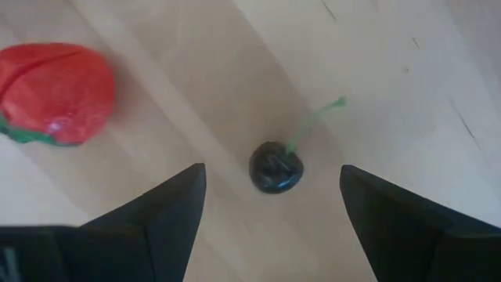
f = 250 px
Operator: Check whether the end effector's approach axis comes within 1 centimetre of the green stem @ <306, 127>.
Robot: no
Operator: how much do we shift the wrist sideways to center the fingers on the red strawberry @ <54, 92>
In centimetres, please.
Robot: left 8.4 centimetres
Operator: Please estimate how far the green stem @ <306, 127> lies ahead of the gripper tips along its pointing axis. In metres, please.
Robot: approximately 0.020 metres
